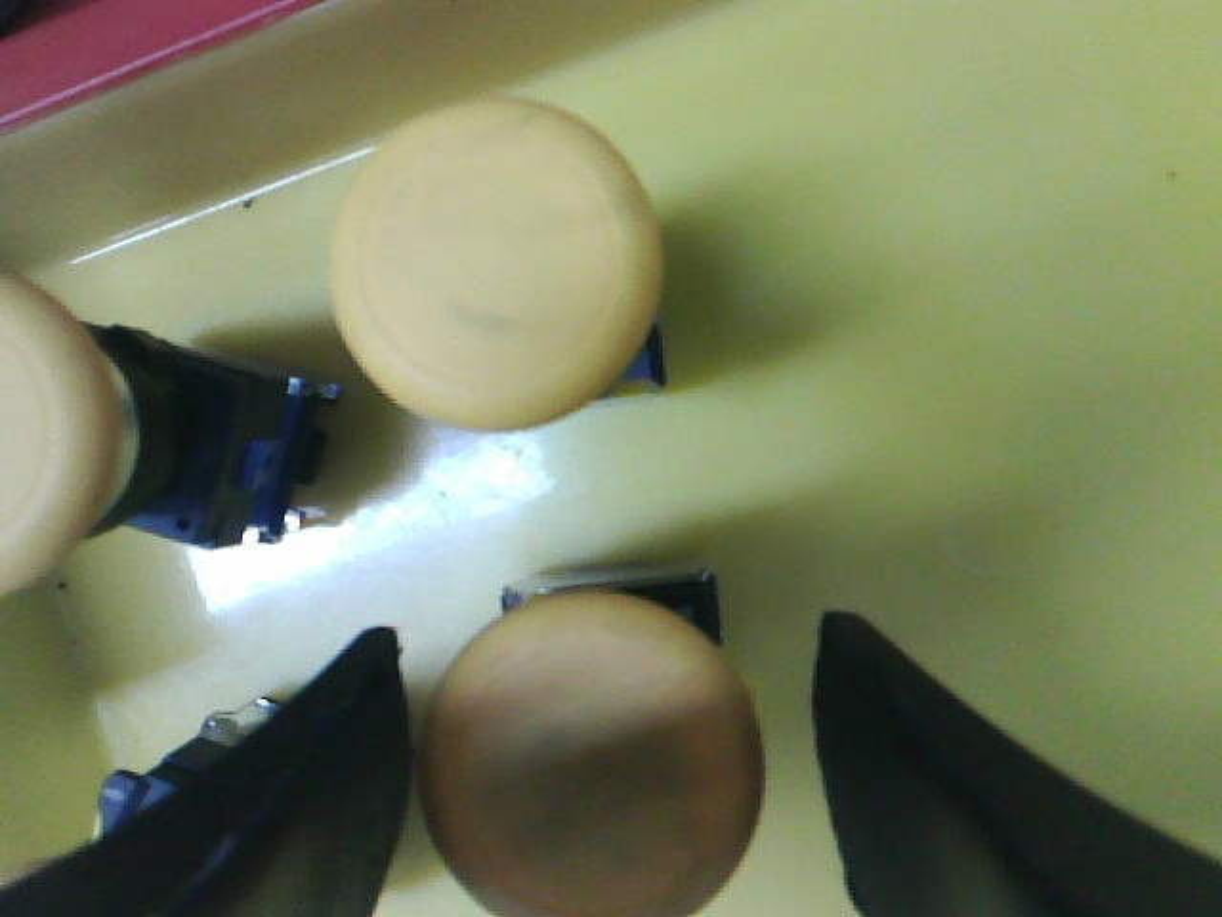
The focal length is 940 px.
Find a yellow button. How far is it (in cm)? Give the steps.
Position in the image: (499, 247)
Endpoints: (333, 262), (661, 262)
Size in pixels = 661 - 333 = 328 px
Real size ≈ 3.8 cm
Depth = focal length · real size / size in pixels = 940 · 3.8 / 328 = 10.9 cm
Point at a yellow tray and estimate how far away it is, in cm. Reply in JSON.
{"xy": [940, 425], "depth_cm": 17.6}
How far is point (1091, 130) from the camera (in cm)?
17.6
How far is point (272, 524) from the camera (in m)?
0.162
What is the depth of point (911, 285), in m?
0.177
